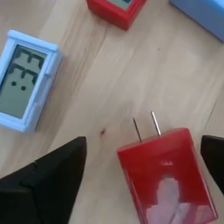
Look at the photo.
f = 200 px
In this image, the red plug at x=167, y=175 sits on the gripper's right.
